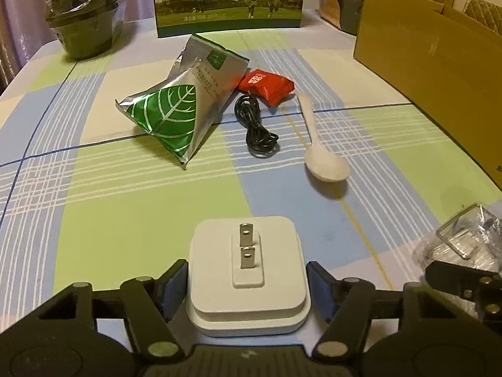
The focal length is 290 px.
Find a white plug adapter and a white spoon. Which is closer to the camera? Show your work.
White plug adapter: at (248, 281), depth ~ 12.6 cm
White spoon: at (325, 165), depth ~ 22.4 cm
Compare the depths: 12.6 < 22.4
Closer: white plug adapter
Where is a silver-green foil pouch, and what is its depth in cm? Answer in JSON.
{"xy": [177, 111], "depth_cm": 23.8}
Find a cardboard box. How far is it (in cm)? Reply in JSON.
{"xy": [471, 60], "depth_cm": 21.3}
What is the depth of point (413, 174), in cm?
23.8
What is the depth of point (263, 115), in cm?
28.7
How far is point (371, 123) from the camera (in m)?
0.289
